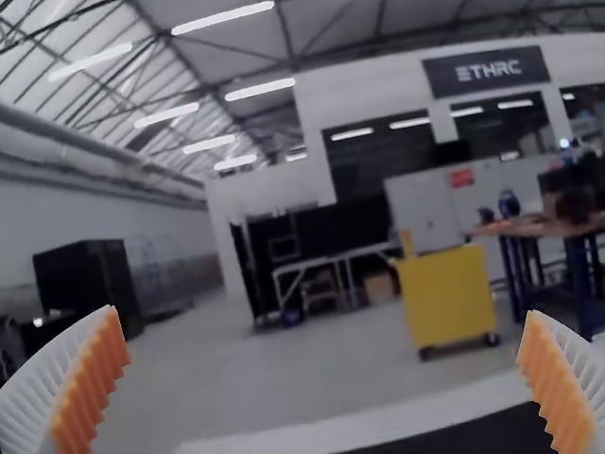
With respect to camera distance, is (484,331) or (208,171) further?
(208,171)

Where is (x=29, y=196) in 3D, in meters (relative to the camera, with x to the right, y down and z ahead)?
(-4.130, -0.559, 6.145)

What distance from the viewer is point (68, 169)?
267.98 inches

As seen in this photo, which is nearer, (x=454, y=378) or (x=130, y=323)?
(x=454, y=378)

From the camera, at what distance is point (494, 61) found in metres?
5.942

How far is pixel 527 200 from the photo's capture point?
5323 mm

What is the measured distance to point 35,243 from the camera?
614.1 centimetres

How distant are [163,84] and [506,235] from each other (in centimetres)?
500.4

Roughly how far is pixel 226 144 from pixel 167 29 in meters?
3.425

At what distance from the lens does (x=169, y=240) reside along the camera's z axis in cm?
847.0

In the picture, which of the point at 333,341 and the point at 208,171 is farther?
the point at 208,171

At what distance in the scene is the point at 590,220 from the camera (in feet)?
9.467

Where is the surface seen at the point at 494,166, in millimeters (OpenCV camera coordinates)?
(1873, -771, 5497)

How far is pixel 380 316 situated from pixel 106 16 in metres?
4.590

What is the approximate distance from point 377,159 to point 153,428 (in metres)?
4.221

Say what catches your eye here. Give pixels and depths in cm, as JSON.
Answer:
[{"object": "dark wall sign", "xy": [450, 88], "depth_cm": 615.2}]

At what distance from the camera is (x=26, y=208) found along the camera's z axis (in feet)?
19.943

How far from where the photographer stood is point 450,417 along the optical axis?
97.7 centimetres
